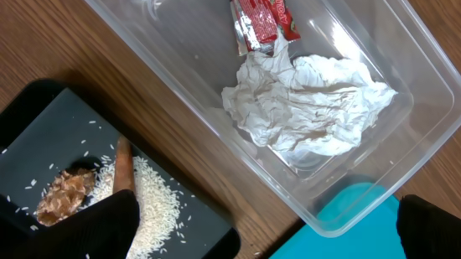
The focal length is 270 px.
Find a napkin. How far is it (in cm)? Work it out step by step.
Position in the image: (305, 112)
Edges: (247, 57), (360, 142)
Size in the image = √((360 - 247)² + (142 - 57)²) = 141 px
Physical size ≈ 15.5 cm
Depth = focal length · physical size / size in the image = 270 · 15.5 / 141 = 29.7 cm
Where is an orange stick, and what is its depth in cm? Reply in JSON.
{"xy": [124, 167], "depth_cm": 29.2}
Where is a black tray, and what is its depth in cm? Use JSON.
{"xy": [50, 137], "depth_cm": 29.4}
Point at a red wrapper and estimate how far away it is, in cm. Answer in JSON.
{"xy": [256, 3], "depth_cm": 27.0}
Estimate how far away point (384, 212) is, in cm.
35.9
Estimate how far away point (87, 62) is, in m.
0.292
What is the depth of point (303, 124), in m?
0.294
